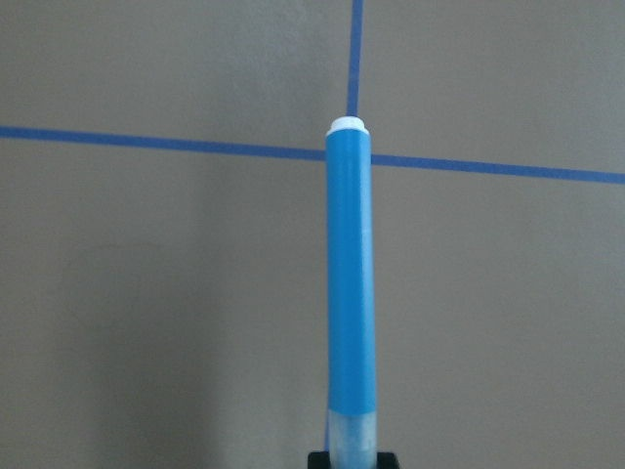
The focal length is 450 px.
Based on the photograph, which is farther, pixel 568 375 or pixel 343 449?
pixel 568 375

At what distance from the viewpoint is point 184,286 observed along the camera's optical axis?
39.3 cm

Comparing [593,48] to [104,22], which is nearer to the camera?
[104,22]

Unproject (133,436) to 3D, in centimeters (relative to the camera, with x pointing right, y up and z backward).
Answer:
(-15.2, -17.2, -38.1)

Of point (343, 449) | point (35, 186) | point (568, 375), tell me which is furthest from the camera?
point (568, 375)

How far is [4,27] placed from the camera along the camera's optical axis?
39.4 centimetres

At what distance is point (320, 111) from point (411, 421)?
0.946 feet

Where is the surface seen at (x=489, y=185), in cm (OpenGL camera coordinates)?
(16.7, 4.5, -42.4)

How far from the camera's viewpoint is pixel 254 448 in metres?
0.39

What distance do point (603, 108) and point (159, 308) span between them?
1.493ft

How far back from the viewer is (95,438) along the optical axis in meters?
0.38

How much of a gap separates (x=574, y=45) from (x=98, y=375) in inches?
21.06

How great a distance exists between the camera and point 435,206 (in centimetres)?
41.9

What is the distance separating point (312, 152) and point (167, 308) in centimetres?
18.6

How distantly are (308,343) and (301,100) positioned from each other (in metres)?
0.22

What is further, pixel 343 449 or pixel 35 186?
pixel 35 186

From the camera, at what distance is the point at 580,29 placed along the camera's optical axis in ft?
1.44

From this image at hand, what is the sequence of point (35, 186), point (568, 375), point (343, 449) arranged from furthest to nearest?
point (568, 375)
point (35, 186)
point (343, 449)

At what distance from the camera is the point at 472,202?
42.2 cm

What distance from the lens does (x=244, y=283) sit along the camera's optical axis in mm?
397

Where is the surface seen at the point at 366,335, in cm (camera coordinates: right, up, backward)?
(1.7, -3.3, -14.3)

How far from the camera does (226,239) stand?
0.40m

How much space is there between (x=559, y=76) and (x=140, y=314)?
447mm
